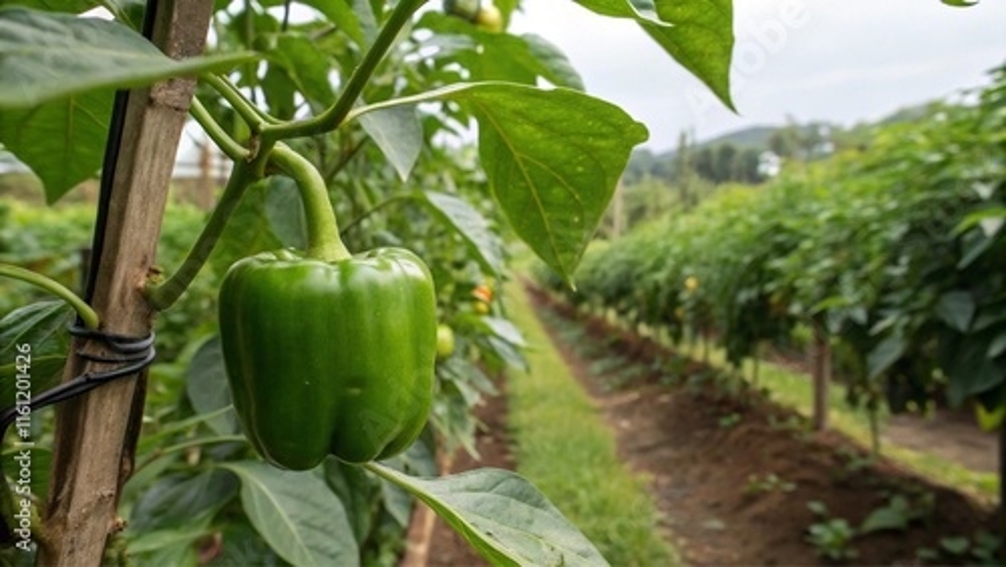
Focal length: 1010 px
measured distance the green bell pepper near (328, 342) to the plant stem near (204, 242) (cm) ... 5.7
true distance the bell pepper stem near (312, 206) to the green leaf near (546, 159) (cm) ... 10.6
depth reading for the green bell pepper near (328, 342) (cm) ... 36.9
